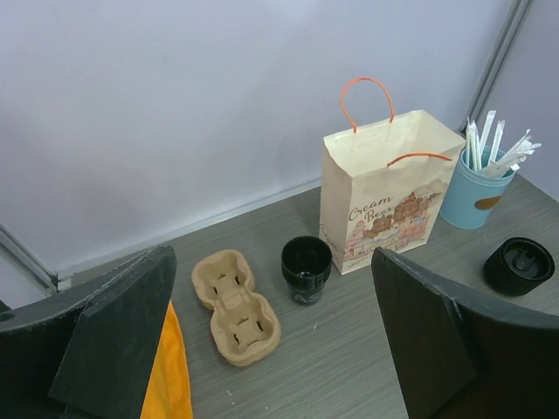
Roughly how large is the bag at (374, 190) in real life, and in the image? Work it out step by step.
True size ≈ 33.3 cm
Endpoints: (343, 273), (404, 113)
Apparent size = √((404 - 343)² + (273 - 113)²) = 171 px
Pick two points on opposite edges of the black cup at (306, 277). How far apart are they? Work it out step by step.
True size ≈ 12.7 cm
Endpoints: (306, 236), (306, 303)
Apparent size = 303 - 236 = 67 px
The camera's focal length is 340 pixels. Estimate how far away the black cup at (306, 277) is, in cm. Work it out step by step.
Distance = focal length · true size / apparent size = 340 · 12.7 / 67 = 64.4 cm
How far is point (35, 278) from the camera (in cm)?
72.3
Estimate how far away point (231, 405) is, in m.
0.561
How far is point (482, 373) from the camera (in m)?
0.071
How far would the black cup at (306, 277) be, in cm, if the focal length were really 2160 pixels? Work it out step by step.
Distance = focal length · true size / apparent size = 2160 · 12.7 / 67 = 409.4 cm
